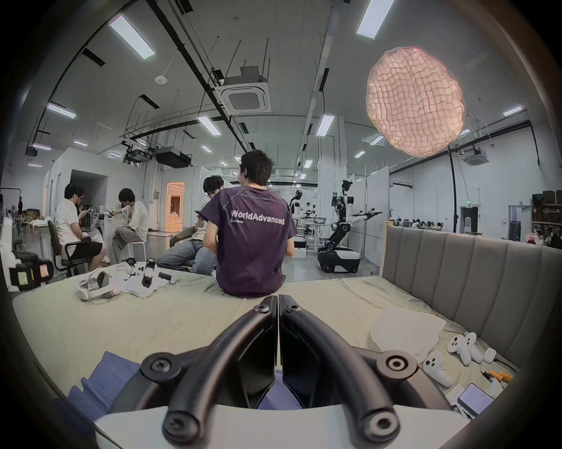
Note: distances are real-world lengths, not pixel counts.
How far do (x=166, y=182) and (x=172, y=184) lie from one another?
0.314 metres

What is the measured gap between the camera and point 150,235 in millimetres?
5070

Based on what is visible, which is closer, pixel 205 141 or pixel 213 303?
pixel 213 303

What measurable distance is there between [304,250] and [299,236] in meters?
0.792

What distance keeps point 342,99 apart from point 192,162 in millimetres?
6856

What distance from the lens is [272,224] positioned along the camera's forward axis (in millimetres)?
787

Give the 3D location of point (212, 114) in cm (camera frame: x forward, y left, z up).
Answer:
(428.9, 220.6, 356.8)

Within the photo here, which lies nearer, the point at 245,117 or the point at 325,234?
the point at 325,234

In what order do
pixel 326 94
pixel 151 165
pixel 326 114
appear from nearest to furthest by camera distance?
pixel 326 114
pixel 326 94
pixel 151 165

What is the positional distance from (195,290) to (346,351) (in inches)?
34.92

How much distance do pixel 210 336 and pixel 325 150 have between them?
6595 mm

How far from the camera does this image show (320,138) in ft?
19.149

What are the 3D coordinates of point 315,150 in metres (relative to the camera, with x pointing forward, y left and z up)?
(6.522, -1.433, 3.155)

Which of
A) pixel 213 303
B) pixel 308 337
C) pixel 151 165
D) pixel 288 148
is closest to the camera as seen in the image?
pixel 308 337

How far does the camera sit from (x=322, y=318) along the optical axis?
573mm

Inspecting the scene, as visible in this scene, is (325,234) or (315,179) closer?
(325,234)

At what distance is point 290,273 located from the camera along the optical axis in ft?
8.263

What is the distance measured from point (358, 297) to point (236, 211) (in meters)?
0.734

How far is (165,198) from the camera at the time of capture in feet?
20.696

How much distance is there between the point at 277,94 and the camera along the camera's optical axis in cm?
435.5

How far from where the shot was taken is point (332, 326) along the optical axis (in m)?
0.518

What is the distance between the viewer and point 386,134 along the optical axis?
41.23 inches

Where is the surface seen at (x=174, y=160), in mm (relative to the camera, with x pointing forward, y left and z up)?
(5812, 4575, 2737)
